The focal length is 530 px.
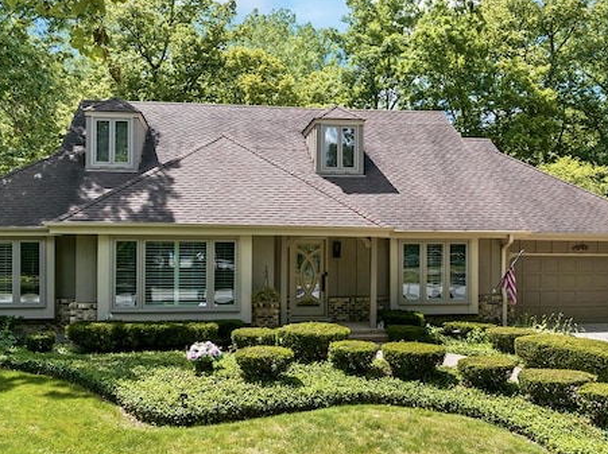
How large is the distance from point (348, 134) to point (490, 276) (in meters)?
5.76

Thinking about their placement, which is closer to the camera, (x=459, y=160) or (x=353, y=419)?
(x=353, y=419)

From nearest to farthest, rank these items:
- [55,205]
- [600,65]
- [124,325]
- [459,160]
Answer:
[124,325] < [55,205] < [459,160] < [600,65]

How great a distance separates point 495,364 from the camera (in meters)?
8.48

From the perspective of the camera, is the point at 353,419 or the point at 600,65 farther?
the point at 600,65

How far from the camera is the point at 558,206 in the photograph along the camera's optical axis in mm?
16099

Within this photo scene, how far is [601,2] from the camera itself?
26.3 m

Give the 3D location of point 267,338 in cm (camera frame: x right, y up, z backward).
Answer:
(-69, -210, -993)

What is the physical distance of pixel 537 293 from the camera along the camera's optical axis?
607 inches

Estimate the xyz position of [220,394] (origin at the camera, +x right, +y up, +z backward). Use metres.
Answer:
(-1.22, -2.44, -7.72)

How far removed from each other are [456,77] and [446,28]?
2.20 meters

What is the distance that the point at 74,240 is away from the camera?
13.0 meters

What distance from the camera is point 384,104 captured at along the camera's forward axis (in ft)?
90.0

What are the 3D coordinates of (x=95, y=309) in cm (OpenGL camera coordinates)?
(-482, -190, -1213)

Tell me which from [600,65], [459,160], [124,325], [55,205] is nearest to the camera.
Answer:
[124,325]

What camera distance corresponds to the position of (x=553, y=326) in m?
14.8

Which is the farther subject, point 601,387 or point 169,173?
point 169,173

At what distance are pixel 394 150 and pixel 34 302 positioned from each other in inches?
450

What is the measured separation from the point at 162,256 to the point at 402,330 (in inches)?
223

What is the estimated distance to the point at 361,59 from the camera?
27.1 m

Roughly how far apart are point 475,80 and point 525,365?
1804 cm

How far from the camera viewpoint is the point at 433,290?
1420 cm

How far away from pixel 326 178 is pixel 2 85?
10.2m
